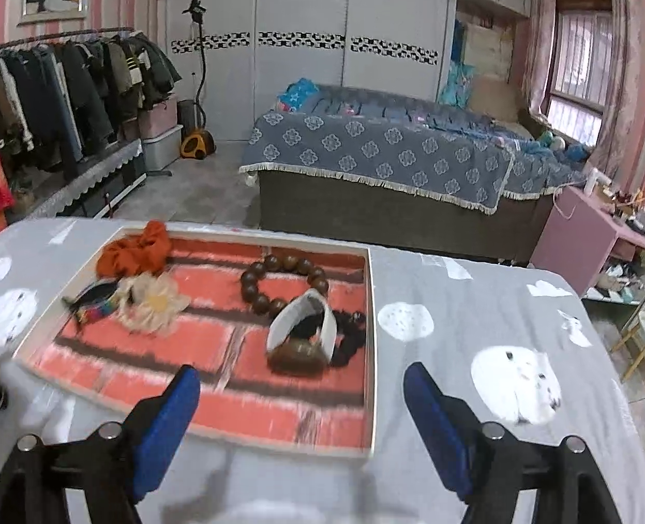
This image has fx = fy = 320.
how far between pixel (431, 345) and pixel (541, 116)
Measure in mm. Around 3371 millimeters.
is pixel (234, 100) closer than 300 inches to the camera Yep.
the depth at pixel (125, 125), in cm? Maybe 205.8 centimeters.
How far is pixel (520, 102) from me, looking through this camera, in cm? 261.7 centimeters.
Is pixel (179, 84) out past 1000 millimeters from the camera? Yep.
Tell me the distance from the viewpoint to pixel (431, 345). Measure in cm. About 29.1 centimeters from the camera.
